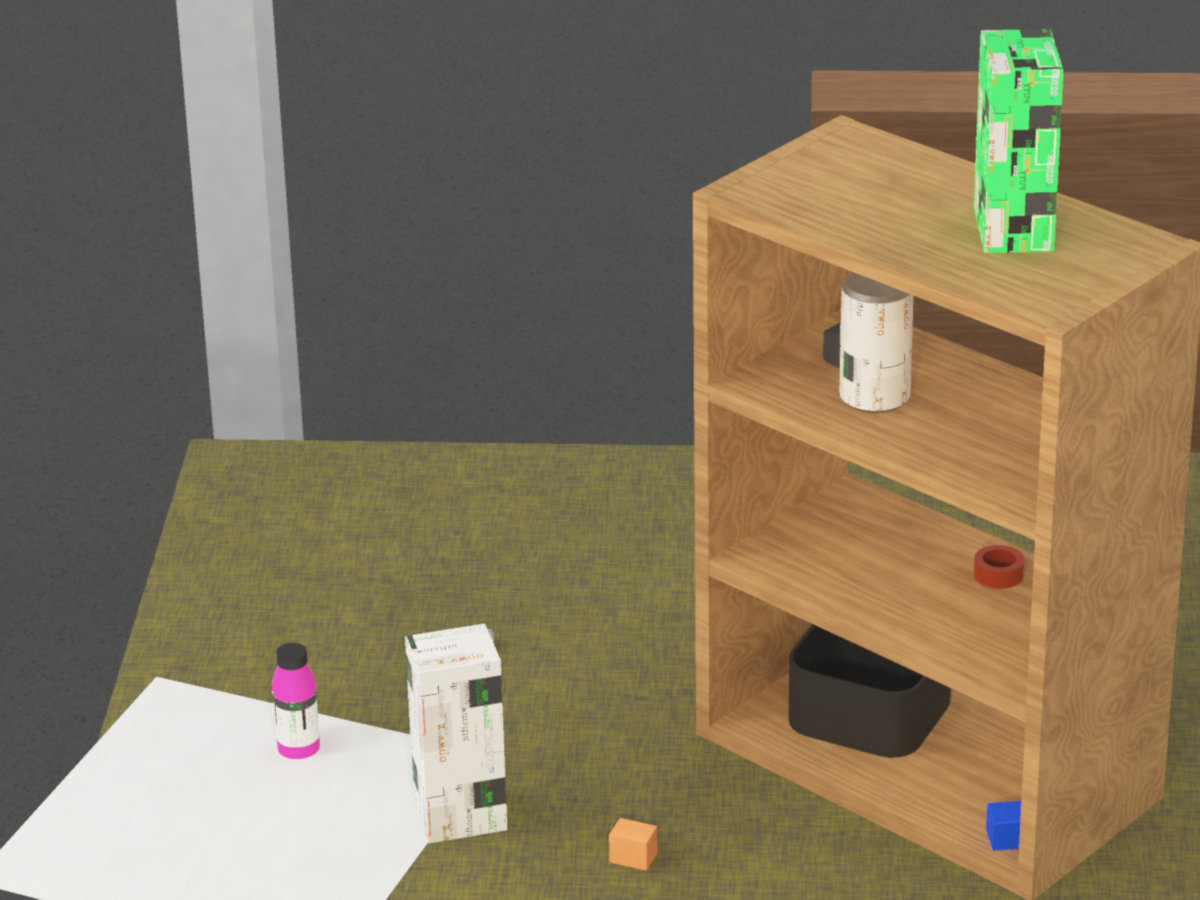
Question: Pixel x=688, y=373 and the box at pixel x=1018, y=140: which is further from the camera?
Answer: pixel x=688, y=373

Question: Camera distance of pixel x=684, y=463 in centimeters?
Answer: 402 cm

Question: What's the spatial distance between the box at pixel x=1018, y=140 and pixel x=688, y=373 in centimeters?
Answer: 261 cm

